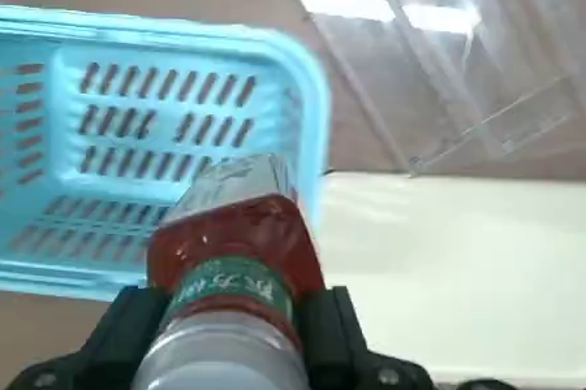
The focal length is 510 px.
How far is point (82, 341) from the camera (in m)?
0.637
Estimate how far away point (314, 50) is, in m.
0.546
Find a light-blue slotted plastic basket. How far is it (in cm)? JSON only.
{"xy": [64, 125], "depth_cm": 56.6}
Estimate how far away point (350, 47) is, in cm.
54.3
